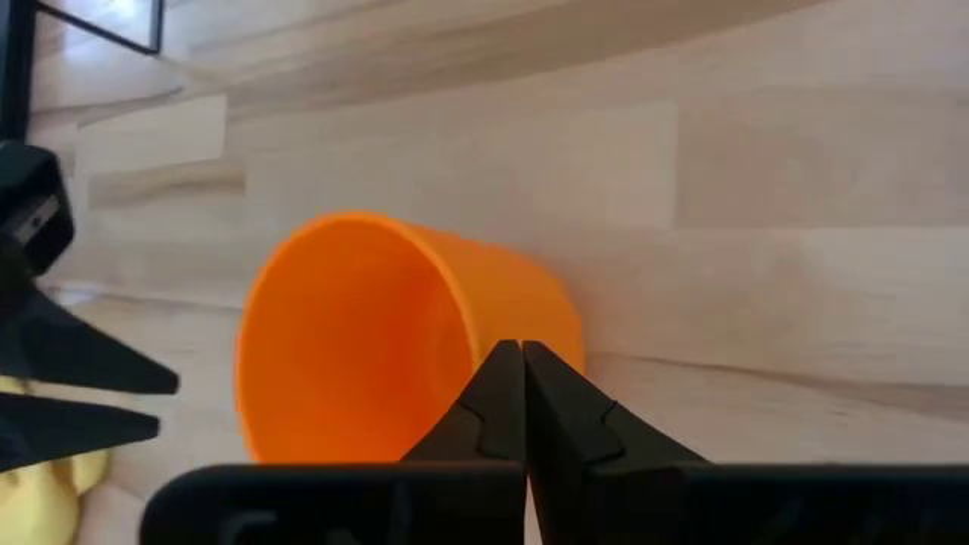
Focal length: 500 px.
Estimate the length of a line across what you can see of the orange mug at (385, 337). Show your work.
True size ≈ 11.8 cm
Endpoints: (239, 337), (580, 337)
Size in the image = 580 − 239 = 341 px
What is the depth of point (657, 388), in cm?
17.6
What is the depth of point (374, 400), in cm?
19.5
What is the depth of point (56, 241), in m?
0.233
